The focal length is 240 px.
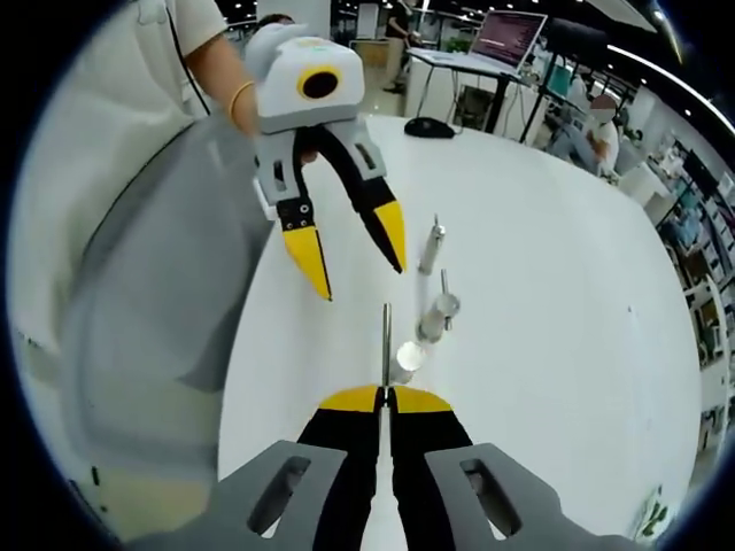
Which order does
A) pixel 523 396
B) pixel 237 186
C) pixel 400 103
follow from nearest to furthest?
pixel 523 396 → pixel 237 186 → pixel 400 103

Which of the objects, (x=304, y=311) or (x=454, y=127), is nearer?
(x=304, y=311)

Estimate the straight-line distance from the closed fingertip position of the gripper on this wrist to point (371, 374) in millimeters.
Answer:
84

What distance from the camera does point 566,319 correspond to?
243 mm

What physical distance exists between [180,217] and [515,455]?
16.64 inches

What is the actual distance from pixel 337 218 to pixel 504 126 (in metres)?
2.049

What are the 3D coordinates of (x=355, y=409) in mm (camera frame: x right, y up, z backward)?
(-9, -48, -81)

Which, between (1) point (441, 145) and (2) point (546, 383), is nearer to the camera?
(2) point (546, 383)

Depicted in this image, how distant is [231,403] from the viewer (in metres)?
0.176

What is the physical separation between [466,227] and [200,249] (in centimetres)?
33.3

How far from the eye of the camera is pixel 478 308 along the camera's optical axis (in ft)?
0.808

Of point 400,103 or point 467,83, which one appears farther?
point 400,103

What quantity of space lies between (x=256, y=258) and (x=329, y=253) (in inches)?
4.20

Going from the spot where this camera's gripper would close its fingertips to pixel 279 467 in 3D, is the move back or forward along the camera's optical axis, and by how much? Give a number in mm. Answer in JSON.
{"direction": "back", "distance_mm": 82}

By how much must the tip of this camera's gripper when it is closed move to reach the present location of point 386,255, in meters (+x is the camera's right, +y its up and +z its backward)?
(0.000, 0.078, -0.042)

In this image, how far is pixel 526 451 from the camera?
0.539 ft

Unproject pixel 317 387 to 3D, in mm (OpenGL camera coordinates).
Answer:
(-55, -96, -195)

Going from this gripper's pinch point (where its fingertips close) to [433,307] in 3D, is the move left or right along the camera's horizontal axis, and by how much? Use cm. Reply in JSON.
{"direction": "right", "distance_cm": 3.7}

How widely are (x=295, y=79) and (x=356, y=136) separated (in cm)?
6.8

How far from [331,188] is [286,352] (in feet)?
0.769

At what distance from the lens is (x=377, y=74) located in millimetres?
3386

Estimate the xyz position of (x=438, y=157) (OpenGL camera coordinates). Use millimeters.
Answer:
(106, 223, -399)

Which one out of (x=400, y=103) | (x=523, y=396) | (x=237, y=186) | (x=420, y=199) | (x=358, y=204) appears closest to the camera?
(x=358, y=204)

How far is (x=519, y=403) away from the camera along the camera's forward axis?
192 millimetres

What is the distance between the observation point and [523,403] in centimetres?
19.2

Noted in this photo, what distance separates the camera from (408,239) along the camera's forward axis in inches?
11.34

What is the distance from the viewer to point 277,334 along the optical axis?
0.217 meters
